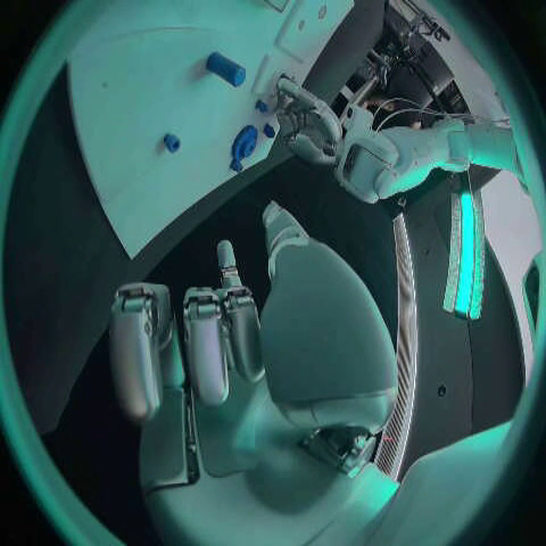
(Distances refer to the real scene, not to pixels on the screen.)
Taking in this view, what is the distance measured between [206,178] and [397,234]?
9.125ft

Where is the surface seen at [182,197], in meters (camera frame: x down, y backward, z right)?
(-0.096, -0.210, -0.136)

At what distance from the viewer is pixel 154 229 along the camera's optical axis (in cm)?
19.1

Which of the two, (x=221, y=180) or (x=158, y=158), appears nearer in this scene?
(x=158, y=158)

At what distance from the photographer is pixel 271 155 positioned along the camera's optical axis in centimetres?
43.3

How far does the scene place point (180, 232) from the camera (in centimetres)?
29.0

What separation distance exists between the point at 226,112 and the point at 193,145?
58mm

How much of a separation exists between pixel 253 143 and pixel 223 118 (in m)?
0.097

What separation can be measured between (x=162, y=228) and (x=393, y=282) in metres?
2.034

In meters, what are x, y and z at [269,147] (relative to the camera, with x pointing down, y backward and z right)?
(-0.273, -0.364, 0.001)

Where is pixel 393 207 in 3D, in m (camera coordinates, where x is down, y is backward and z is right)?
(-0.976, -2.214, 2.319)

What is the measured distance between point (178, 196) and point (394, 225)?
3.024 m

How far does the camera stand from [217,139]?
0.610 ft

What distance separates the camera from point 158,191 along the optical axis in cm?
15.2

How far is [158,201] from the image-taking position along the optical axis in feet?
0.539

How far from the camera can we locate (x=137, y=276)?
0.221 meters

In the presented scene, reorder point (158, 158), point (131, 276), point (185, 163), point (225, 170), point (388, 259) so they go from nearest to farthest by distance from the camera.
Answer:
point (158, 158), point (185, 163), point (131, 276), point (225, 170), point (388, 259)

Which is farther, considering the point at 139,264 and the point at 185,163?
the point at 139,264

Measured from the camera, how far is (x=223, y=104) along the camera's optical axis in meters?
0.141

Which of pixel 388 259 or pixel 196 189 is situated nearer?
pixel 196 189

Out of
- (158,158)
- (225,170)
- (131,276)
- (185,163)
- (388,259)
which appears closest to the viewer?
(158,158)

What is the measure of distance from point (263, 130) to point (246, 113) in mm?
95

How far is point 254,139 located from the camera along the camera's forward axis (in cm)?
24.4
